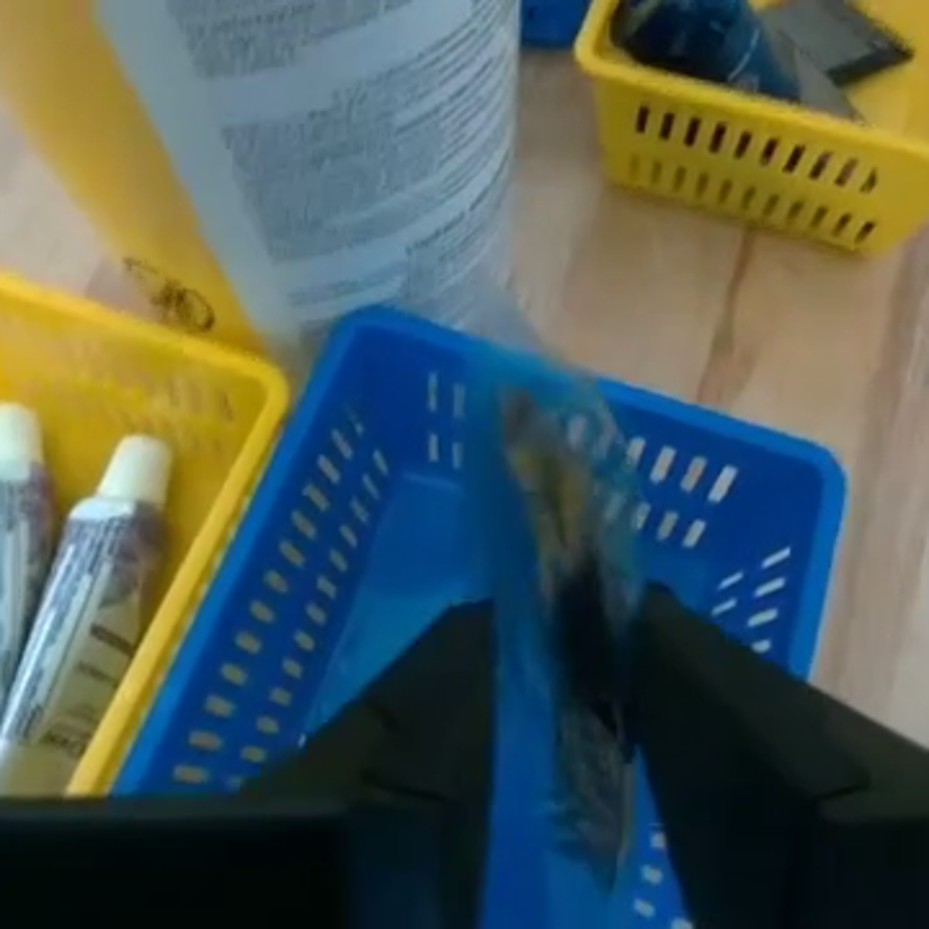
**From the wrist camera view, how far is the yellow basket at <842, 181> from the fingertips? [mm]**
Something like 174 millimeters.

